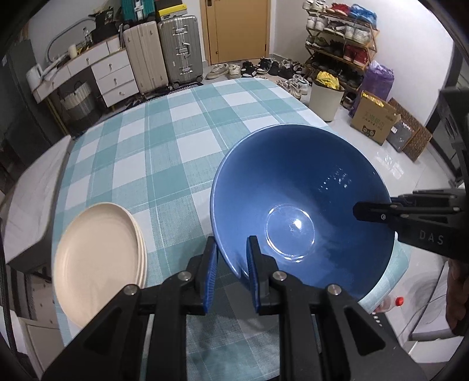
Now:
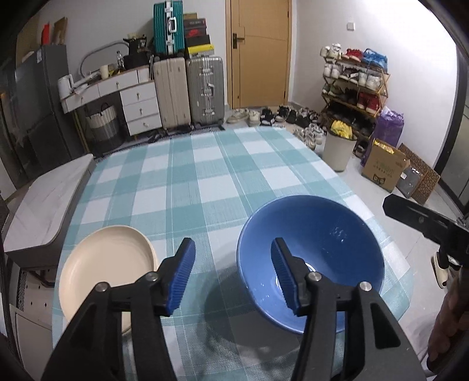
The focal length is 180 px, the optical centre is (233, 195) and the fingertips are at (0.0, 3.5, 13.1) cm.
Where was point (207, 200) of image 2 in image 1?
[188, 159]
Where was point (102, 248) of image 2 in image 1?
[88, 231]
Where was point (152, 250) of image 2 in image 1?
[134, 223]
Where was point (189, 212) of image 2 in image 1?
[170, 175]
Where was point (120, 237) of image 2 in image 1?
[103, 216]
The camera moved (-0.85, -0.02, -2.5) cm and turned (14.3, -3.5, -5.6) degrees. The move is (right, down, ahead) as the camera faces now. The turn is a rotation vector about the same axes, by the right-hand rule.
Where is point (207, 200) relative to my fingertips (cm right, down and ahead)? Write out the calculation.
Match in image 1: (188, 159)
Lens distortion: small
Corrected for the turn = (188, 159) rotated by (-14.3, 3.5, 5.6) degrees = (202, 201)
Shift in x = 202 - 207 = -5 px, too small to triangulate
Depth ≈ 36.1 cm
Right of the camera = (x - centre x) · depth / focal length = (207 - 233) · 36.1 / 180 = -5.2 cm
Down from the camera = (y - centre y) · depth / focal length = (200 - 195) · 36.1 / 180 = 1.0 cm
Offset = (right, down, depth) - fingertips = (-5.2, 1.0, 36.1) - (0.0, 3.5, 13.1) = (-5.2, -2.5, 23.0) cm
If I closed now, would that point be between the fingertips? no
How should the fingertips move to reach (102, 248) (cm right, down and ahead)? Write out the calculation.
Match in image 1: (88, 231)
Lens distortion: too large to triangulate
Depth ≈ 25.0 cm
Right of the camera ≈ -23.4 cm
Down from the camera ≈ 9.5 cm
Offset = (right, down, depth) - fingertips = (-23.4, 9.5, 25.0) - (0.0, 3.5, 13.1) = (-23.4, 6.0, 11.9) cm
If I closed now, would that point be between the fingertips? no
